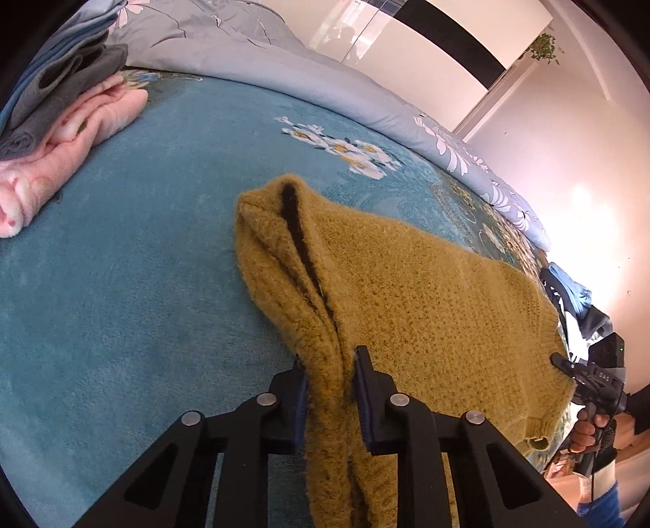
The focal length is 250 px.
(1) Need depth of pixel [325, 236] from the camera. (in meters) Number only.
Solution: 0.163
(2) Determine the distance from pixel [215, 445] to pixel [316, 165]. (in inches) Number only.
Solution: 11.7
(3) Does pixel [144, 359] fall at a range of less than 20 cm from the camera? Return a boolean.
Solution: true
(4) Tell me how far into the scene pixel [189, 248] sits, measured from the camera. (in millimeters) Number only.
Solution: 145
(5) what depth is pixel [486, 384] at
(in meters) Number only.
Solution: 0.163
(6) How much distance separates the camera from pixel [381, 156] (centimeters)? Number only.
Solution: 39.7
